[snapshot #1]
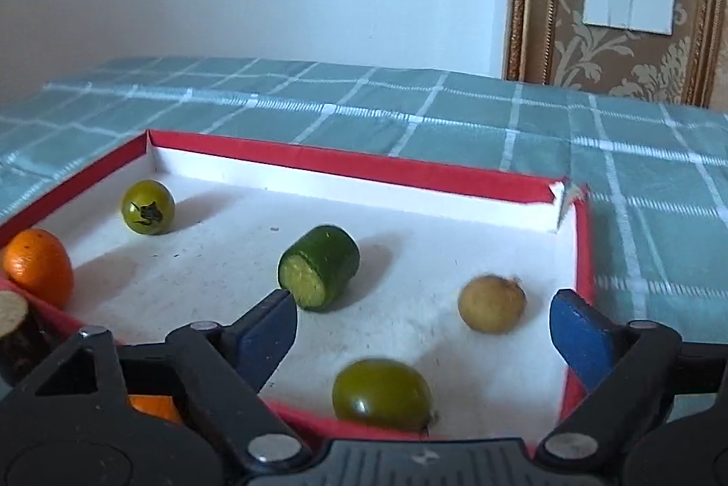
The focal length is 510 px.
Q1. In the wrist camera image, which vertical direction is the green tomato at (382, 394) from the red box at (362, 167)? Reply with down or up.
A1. Down.

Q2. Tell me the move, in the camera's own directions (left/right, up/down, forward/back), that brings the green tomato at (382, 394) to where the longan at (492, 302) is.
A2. Right: 1.7 inches, then up: 0.8 inches, then forward: 2.0 inches.

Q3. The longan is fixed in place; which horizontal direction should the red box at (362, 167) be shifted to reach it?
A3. Right.

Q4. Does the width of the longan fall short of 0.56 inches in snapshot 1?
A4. No.

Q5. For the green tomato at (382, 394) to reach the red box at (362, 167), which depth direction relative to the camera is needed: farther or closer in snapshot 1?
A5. Farther.

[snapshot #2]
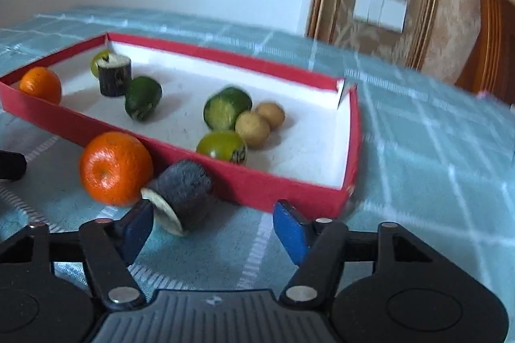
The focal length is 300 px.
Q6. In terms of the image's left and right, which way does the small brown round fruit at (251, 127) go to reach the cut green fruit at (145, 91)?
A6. Left.

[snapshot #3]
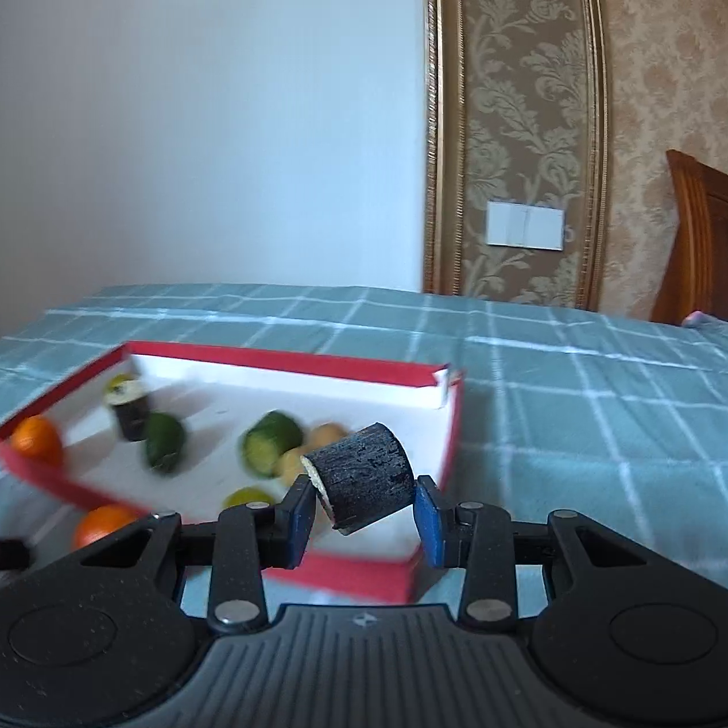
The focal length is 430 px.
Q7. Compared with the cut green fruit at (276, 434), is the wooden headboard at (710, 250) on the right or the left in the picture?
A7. Right.

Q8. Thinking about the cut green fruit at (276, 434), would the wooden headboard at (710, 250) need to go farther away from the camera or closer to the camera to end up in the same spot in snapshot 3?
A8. Closer.

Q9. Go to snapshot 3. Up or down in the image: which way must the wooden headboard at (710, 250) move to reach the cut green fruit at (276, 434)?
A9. Down.

